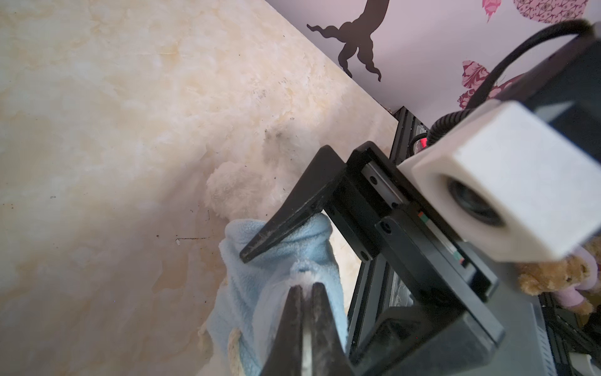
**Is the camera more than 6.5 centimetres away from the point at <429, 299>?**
yes

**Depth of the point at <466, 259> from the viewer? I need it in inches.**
approx. 4.4 inches

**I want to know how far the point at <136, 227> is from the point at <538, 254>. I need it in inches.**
approx. 11.8 inches

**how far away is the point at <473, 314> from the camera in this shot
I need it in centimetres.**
approx. 9.8 centimetres

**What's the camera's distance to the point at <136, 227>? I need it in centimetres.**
approx. 22.7 centimetres

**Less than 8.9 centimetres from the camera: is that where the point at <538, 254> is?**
yes

